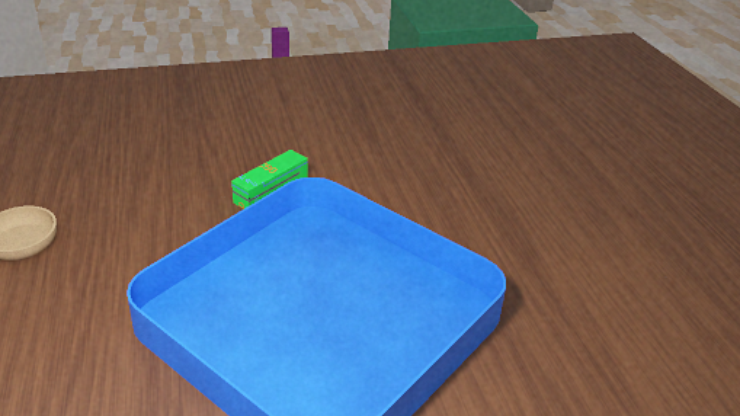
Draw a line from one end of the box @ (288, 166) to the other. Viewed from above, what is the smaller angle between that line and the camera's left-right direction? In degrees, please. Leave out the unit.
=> 50
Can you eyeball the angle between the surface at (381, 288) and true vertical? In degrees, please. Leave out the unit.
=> 90
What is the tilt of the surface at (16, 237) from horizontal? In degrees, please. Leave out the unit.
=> 0
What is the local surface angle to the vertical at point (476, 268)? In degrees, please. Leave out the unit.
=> 0
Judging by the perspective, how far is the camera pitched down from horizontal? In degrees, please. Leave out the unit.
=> 36
